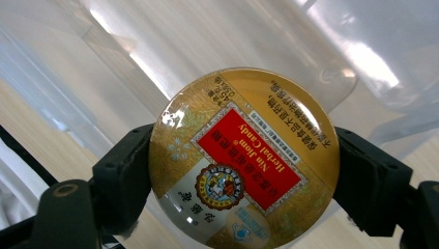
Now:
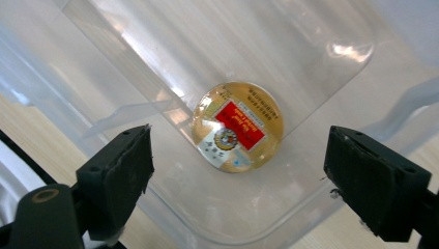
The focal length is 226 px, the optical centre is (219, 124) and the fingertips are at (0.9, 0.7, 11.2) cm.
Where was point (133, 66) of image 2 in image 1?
[141, 86]
